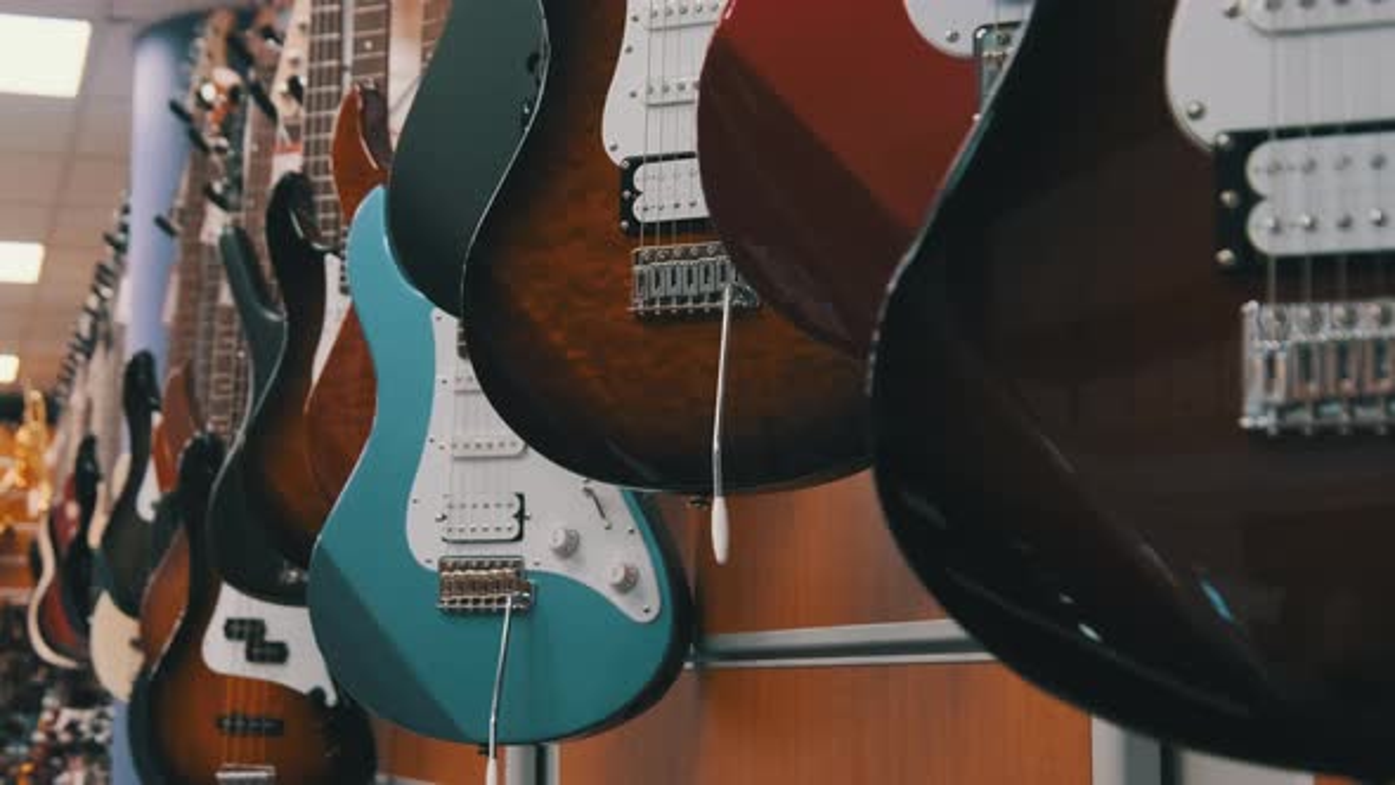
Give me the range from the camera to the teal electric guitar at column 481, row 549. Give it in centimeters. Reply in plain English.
The camera is separated from the teal electric guitar at column 481, row 549 by 235.5 centimeters.
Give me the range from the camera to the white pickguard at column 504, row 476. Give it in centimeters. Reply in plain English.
The camera is separated from the white pickguard at column 504, row 476 by 238.3 centimeters.
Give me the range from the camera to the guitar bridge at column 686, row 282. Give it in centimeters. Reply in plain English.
The camera is separated from the guitar bridge at column 686, row 282 by 194.7 centimeters.
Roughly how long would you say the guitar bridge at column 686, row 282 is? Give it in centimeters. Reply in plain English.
The true length of the guitar bridge at column 686, row 282, not its pixel size, is 7.2 centimeters.
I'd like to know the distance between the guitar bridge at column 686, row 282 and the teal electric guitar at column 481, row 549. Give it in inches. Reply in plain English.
The segment joining the guitar bridge at column 686, row 282 and the teal electric guitar at column 481, row 549 has a length of 18.5 inches.
